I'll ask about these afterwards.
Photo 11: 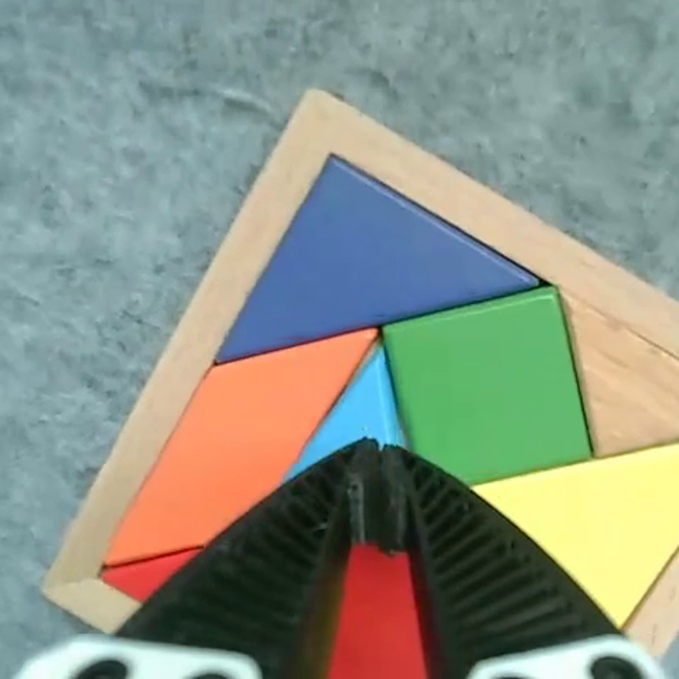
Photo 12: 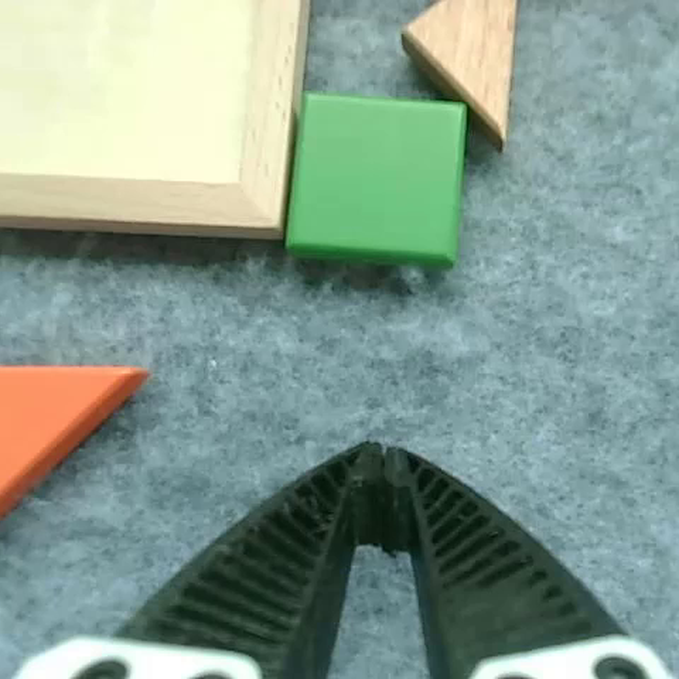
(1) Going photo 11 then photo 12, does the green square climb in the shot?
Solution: yes
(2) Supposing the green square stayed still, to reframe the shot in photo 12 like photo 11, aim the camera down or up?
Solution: up
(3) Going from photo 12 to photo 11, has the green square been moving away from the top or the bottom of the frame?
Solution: the top
